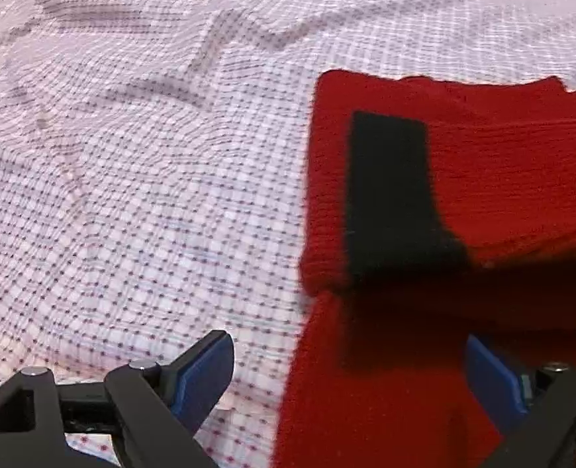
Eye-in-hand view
Figure out whether the surface at (51,167) or the surface at (382,28) is nearer the camera.

the surface at (51,167)

Distance from the surface at (382,28) to the surface at (161,376)?

approximately 14.2 in

please estimate depth for the surface at (143,277)

approximately 8.8 in

